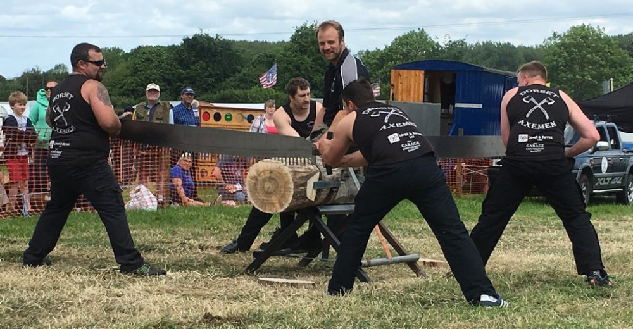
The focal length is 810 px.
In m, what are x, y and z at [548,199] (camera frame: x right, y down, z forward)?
(1.82, 0.28, 6.36)

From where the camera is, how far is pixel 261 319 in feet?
16.2

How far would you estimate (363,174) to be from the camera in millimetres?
7234

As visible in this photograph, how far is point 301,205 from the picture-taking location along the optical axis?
22.0ft

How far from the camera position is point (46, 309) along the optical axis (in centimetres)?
519

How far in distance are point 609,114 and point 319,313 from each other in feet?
53.7

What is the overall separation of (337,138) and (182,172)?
758 cm

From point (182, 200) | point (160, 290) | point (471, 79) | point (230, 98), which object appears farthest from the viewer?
point (230, 98)

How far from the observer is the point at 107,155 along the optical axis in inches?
266

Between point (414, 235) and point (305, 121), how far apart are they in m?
3.53

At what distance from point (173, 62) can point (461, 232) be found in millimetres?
74343

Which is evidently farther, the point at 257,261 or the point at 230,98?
the point at 230,98

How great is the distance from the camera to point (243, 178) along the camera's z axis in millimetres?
13906

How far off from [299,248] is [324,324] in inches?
111

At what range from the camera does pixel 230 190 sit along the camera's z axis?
13.5 metres

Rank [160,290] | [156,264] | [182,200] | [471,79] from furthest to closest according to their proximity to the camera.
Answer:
1. [471,79]
2. [182,200]
3. [156,264]
4. [160,290]

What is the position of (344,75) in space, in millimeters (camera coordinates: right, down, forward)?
(217, -701, 6391)

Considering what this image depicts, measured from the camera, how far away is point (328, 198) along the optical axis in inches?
269

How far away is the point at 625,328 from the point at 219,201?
9059 millimetres

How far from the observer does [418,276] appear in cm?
715

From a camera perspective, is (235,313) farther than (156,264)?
No

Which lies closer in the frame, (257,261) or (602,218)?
(257,261)

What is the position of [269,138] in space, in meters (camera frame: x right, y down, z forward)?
(-0.37, -0.20, 6.44)
